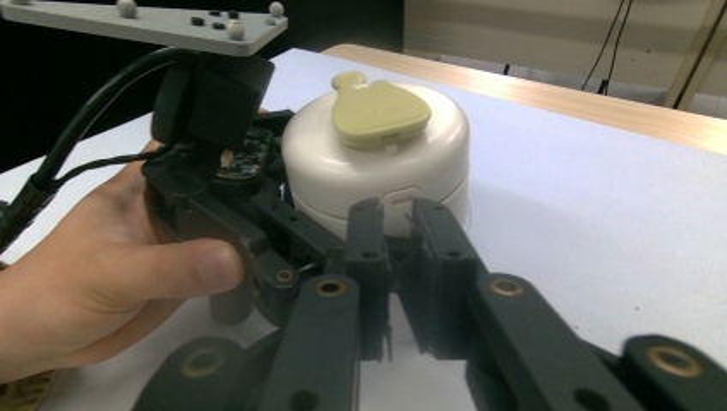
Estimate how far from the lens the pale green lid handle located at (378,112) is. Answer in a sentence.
In this image, the depth of the pale green lid handle located at (378,112) is roughly 135 millimeters.
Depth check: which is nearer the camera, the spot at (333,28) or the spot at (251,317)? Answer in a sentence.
Measured from the camera, the closer of the spot at (333,28) and the spot at (251,317) is the spot at (251,317).
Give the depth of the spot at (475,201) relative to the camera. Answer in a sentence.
The spot at (475,201) is at a depth of 274 millimeters.
